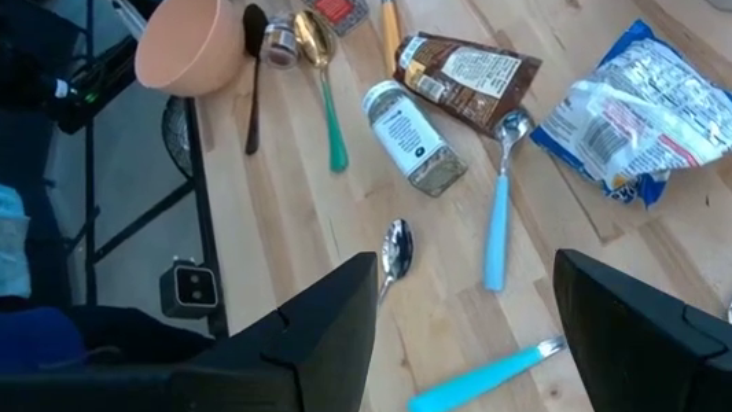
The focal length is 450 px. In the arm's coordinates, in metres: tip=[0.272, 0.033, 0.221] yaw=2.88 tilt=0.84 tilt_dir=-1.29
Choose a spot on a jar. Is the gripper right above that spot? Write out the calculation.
Jar: at (427, 161)
Going straight down, the gripper lands at: (622, 324)
Offset right in the image ≈ -0.122 m
Offset up in the image ≈ 0.127 m
Image right, in the arm's axes = (cos(yaw), sin(yaw)) = (cos(2.88), sin(2.88)) = (-0.966, 0.259)
Image up, in the arm's axes = (-sin(yaw), cos(yaw)) = (-0.259, -0.966)
Move = offset right × image right + offset up × image up = -0.122 × (-0.966, 0.259) + 0.127 × (-0.259, -0.966) = (0.085, -0.154) m
New position = tip + move = (0.272, 0.033) + (0.085, -0.154) = (0.357, -0.121) m
Distance to move = √(0.085² + (-0.154)²) = 0.176 m
Lined up (within 0.02 m)? 0.176 ≥ 0.02, so no
